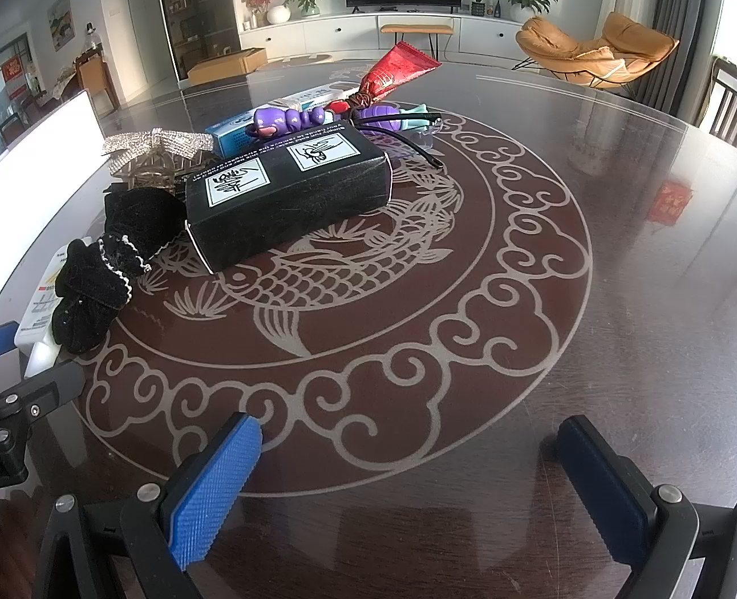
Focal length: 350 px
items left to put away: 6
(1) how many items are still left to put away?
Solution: 6 items
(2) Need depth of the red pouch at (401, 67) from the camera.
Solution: approximately 25.2 centimeters
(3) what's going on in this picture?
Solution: a gripper with blue pads is reaching over a shiny dark table with a fish design and a cluster of small items on it, in a bright living room.
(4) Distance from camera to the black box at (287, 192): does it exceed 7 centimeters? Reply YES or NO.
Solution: YES
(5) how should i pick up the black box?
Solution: grip it gently by its opposite sides so the cardboard doesn't get crushed.
